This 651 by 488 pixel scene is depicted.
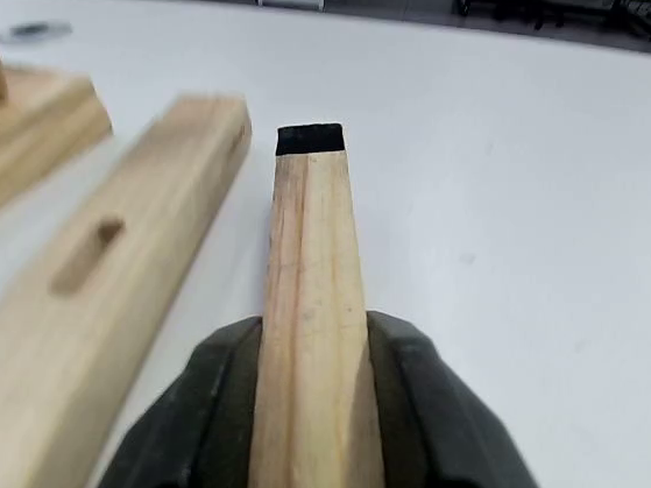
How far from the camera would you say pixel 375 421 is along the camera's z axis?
7.4 cm

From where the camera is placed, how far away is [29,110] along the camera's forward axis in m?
0.164

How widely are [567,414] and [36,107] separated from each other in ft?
0.785

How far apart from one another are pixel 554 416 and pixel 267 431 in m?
0.084

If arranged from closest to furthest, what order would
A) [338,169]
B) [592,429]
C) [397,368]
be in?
[397,368] < [592,429] < [338,169]

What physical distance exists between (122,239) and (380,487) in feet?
0.329

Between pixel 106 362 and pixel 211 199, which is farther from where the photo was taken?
pixel 211 199

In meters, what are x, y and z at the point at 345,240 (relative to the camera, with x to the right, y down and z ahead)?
(0.006, -0.001, 0.111)

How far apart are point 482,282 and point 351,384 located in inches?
3.07

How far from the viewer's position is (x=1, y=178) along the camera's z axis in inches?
6.08

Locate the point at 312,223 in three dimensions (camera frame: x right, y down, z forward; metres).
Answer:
(-0.004, -0.007, 0.116)

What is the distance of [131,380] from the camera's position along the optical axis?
97 millimetres

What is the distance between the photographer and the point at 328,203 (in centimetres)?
12.3

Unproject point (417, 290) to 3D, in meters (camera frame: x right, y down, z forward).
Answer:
(0.034, 0.017, 0.130)

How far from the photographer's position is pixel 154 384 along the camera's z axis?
0.100 m

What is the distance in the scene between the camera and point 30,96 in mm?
170

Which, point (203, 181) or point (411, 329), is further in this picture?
point (203, 181)

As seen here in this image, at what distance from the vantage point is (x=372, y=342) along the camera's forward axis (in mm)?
87

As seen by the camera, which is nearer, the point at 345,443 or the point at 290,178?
the point at 345,443

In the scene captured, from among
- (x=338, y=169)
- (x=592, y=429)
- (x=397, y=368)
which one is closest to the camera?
(x=397, y=368)

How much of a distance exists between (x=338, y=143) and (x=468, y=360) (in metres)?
0.094

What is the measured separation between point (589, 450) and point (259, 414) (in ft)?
0.300

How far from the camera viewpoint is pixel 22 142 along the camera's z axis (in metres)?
0.162
